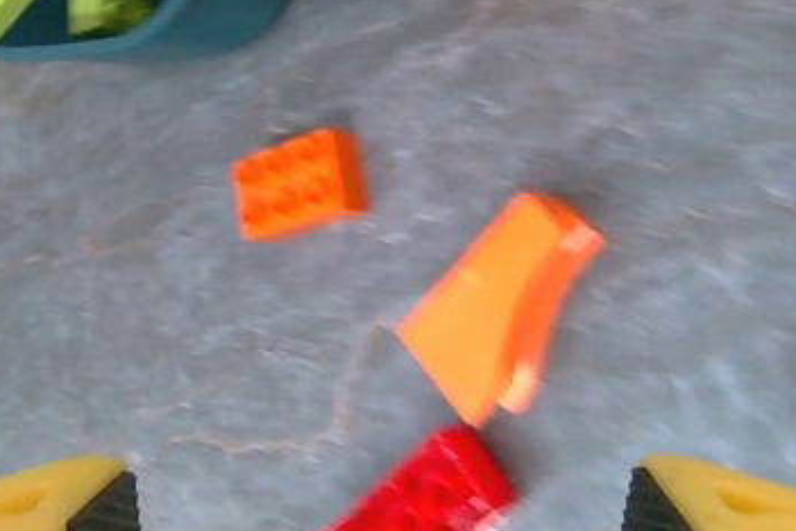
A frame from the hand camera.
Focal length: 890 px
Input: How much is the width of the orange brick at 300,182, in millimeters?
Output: The orange brick at 300,182: about 35 mm.
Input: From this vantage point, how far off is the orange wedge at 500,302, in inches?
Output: About 10.5 in from the camera.
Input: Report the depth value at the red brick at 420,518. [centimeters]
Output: Roughly 28.6 cm.
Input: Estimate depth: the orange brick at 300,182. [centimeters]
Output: Its depth is about 33.2 cm.
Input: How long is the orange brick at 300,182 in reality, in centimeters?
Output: About 5.2 cm.
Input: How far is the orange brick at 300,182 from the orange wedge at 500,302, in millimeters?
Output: Roughly 99 mm.
